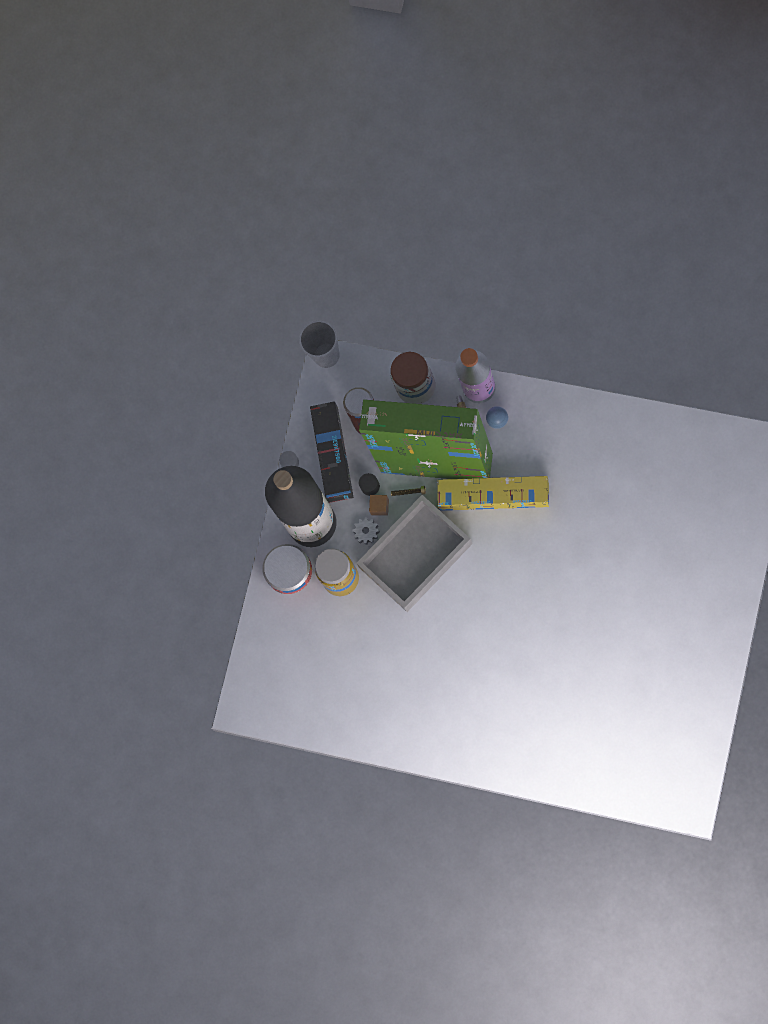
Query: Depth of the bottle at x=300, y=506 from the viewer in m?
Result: 4.3 m
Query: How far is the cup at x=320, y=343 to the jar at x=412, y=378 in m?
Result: 0.2 m
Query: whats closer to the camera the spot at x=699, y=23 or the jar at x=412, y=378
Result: the jar at x=412, y=378
